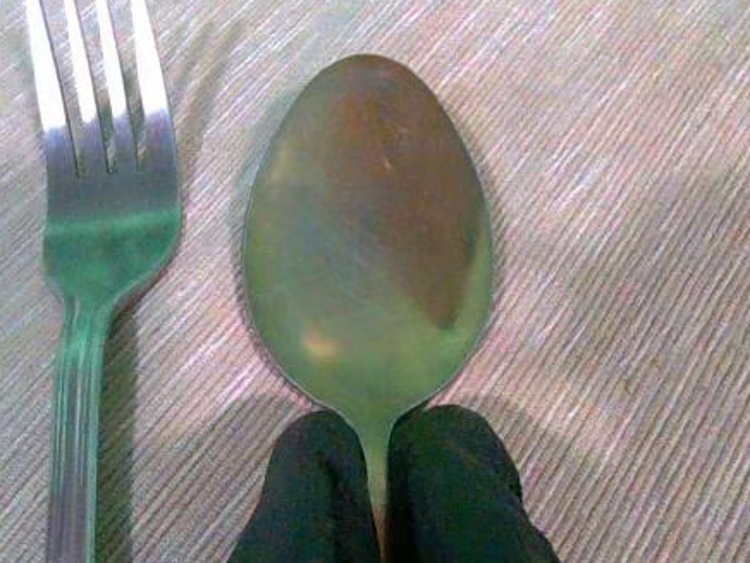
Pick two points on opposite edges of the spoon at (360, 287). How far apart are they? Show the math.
Actual size: about 4.1 cm
Opposite edges: (245, 231), (475, 344)
Size in the image = sqrt((475 - 245)^2 + (344 - 231)^2) = 256 px
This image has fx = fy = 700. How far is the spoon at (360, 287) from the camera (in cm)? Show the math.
Depth = focal length * actual size / size in the image = 700 * 4.1 / 256 = 11.2 cm
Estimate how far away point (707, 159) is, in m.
0.127
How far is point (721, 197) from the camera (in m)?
0.124
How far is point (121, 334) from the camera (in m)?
0.116
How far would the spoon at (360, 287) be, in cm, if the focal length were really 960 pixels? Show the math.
Depth = focal length * actual size / size in the image = 960 * 4.1 / 256 = 15.4 cm
